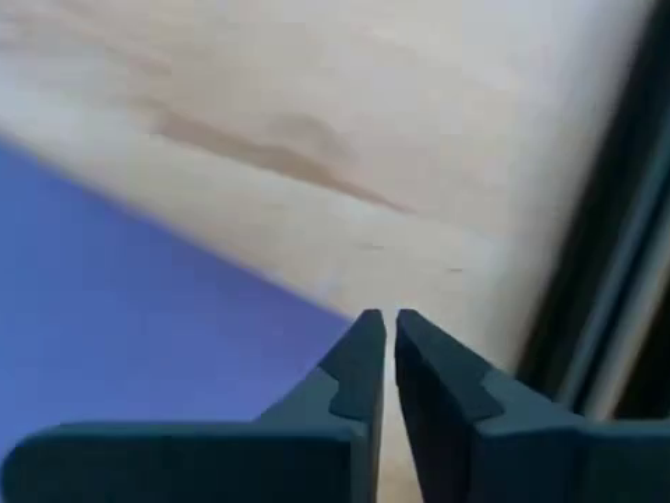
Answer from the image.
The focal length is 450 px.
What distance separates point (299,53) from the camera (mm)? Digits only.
122
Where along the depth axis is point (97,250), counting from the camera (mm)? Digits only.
118
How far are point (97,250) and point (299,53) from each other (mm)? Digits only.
74
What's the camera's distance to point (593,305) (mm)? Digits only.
157
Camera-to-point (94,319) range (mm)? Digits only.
122
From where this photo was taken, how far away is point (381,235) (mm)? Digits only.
140
